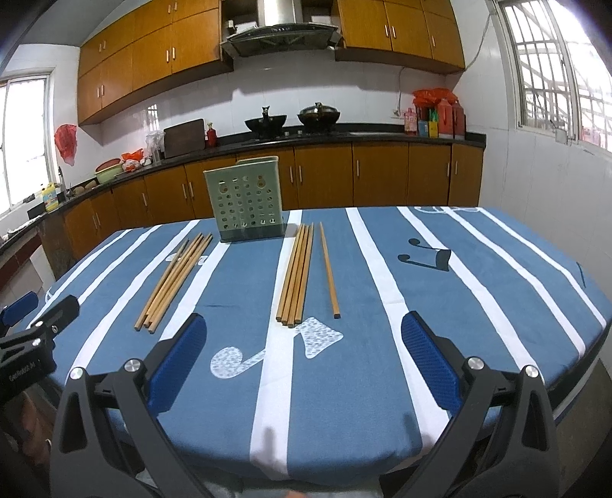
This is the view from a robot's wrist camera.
Between the point at [474, 271] and the point at [315, 140], the one that lies farther from the camera is the point at [315, 140].
The camera is separated from the point at [315, 87] by 1.7 meters.
Of the two, the point at [433, 80] and the point at [152, 235], the farther is the point at [433, 80].
From the lens, the point at [316, 146] is about 1.4 meters away.
From the viewpoint of this photo, the point at [167, 195] is 1.5 meters away.
